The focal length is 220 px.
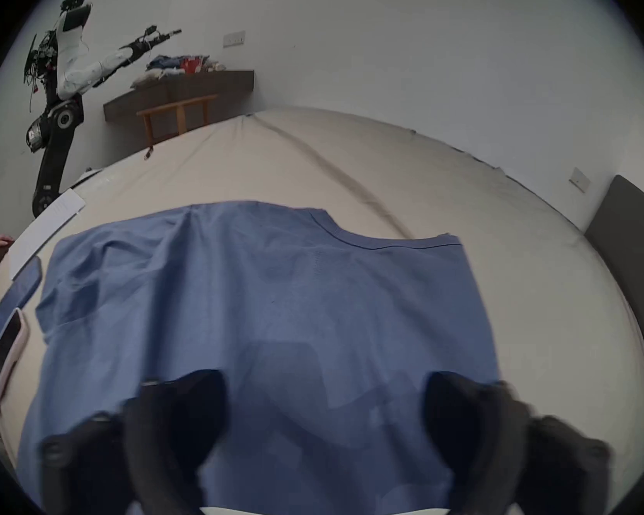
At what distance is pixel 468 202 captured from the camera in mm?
376

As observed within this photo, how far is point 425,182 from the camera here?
403mm

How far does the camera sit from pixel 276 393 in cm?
10.8

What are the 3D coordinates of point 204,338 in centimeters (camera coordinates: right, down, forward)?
(-8.0, 5.3, 12.8)

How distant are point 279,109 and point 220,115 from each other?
48.4 cm

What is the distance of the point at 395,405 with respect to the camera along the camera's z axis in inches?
4.04

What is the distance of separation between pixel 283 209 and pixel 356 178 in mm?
174

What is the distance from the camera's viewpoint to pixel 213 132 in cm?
55.0

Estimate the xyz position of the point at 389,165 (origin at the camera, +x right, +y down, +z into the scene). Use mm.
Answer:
(144, -199, 436)

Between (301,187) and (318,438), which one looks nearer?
(318,438)

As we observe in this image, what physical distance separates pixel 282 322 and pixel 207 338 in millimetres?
53

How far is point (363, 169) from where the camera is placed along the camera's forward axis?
391mm

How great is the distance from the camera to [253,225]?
20.5 cm

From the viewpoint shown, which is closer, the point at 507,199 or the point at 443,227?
the point at 443,227

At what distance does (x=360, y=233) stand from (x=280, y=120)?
0.692 m

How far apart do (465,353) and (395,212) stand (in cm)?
20.2

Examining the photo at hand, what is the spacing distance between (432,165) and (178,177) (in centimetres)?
58.7

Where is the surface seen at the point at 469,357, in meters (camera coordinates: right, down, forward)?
(0.113, 0.075, 0.132)

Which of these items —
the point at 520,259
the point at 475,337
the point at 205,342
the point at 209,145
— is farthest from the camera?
the point at 209,145

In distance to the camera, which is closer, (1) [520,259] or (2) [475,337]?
(2) [475,337]

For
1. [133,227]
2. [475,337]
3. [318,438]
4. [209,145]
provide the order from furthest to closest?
[209,145], [133,227], [475,337], [318,438]

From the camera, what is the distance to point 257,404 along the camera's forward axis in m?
0.101

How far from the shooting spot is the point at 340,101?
0.983 m
